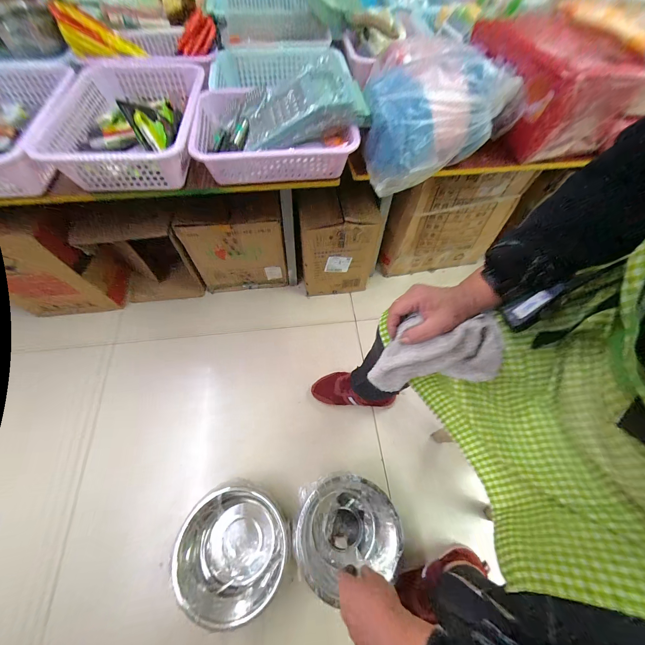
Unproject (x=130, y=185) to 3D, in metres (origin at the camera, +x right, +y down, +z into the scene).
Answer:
(-0.361, -0.257, 0.524)

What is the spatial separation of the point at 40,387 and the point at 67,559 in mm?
482

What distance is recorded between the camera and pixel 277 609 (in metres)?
0.631

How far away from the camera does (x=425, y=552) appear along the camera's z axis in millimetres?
655

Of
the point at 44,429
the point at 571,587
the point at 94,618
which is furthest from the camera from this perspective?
the point at 44,429

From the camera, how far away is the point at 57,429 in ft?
2.759

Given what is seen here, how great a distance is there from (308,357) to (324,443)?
0.258m

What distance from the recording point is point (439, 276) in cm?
109.5

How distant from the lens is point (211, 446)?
76.6 cm

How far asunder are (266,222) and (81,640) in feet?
3.490

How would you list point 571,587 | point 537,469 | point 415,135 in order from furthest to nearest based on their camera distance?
point 415,135
point 537,469
point 571,587

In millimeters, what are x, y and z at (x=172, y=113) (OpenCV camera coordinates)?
(-313, -435, 580)

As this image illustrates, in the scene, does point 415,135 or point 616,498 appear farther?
point 415,135

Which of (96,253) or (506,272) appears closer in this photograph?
(506,272)

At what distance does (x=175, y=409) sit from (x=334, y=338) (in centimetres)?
54.4

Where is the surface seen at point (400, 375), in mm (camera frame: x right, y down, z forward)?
(116, 78, 412)

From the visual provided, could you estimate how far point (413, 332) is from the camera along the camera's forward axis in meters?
0.371

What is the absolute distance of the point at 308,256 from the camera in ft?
2.631

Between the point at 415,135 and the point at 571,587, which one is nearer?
the point at 571,587

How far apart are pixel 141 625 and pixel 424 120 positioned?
1200mm

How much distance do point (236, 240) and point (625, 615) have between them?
0.888 meters

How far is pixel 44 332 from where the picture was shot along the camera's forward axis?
2.880 feet

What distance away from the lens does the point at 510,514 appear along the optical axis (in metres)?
0.381
